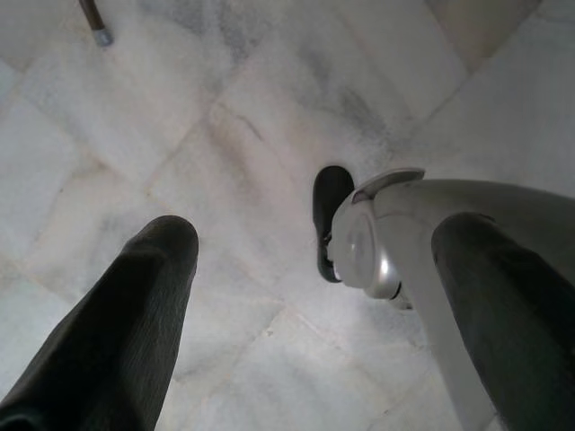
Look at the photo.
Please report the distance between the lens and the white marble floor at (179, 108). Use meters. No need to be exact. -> 0.59 meters.
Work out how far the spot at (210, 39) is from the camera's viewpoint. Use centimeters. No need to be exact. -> 58 centimeters.
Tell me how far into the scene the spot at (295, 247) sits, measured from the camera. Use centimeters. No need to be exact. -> 61 centimeters.
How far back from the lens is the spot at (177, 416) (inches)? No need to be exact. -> 26 inches.
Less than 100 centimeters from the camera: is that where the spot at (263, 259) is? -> Yes.
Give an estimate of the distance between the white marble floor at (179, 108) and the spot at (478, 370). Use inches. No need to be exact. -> 23 inches.
